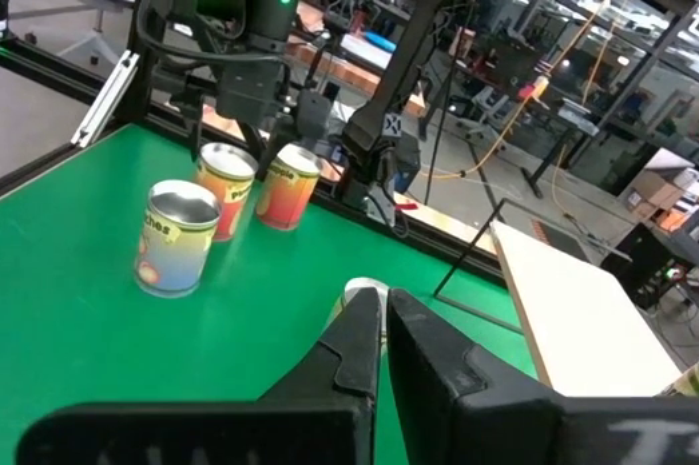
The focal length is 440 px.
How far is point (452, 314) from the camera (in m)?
0.642
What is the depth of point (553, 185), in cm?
454.9
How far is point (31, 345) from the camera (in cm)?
34.8
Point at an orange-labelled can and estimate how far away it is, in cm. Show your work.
Pixel: (294, 167)
Opposite edges: (271, 225), (304, 148)
Apparent size = √((304 − 271)² + (225 − 148)²) = 84 px
Physical size ≈ 11.7 cm
Distance from the camera = focal length × physical size / apparent size = 440 × 11.7 / 84 = 61.3 cm
